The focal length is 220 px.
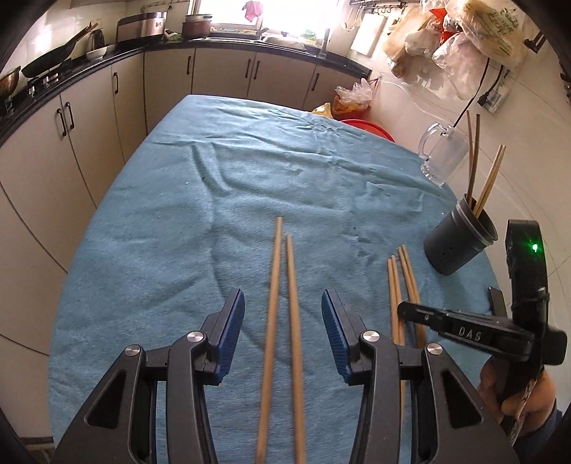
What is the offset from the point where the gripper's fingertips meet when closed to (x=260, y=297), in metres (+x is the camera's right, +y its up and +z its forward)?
(-0.019, -0.015, 0.050)

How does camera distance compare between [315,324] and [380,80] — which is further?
[380,80]

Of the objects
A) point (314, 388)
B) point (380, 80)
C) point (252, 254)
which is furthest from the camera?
point (380, 80)

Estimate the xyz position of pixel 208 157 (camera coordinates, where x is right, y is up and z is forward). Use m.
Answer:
(-0.101, 0.108, 0.269)

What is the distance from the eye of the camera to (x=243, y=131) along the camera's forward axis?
331 mm

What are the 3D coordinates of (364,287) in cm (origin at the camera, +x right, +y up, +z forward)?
(8.4, -5.1, 21.5)

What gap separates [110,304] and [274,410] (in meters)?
0.156

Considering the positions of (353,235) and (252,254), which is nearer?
(252,254)

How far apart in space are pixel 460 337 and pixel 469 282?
256 mm

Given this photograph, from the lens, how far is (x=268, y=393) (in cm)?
13.5

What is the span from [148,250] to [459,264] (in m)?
0.383

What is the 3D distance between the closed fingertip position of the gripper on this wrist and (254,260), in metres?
0.075

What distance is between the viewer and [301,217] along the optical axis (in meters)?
0.247

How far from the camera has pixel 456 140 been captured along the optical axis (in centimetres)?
35.7

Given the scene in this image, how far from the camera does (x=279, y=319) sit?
17.4cm

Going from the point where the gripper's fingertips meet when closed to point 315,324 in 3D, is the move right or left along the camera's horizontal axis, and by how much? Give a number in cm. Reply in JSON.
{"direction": "right", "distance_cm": 2.7}

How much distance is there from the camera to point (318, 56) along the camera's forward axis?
1024 millimetres

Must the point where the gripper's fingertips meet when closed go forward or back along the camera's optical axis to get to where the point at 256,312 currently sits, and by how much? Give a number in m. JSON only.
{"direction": "forward", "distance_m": 0.042}

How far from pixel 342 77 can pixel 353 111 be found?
28.0 cm

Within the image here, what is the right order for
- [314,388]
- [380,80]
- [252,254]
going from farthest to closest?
[380,80] > [252,254] > [314,388]

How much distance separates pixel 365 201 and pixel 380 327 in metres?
0.182

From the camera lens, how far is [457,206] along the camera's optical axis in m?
0.229

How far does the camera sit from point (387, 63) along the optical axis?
837 mm

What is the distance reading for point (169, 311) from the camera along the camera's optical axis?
15.1 centimetres

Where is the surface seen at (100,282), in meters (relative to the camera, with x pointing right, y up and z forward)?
(-0.161, -0.039, 0.140)

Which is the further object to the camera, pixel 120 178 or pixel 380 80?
pixel 380 80

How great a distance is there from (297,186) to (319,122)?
0.825 feet
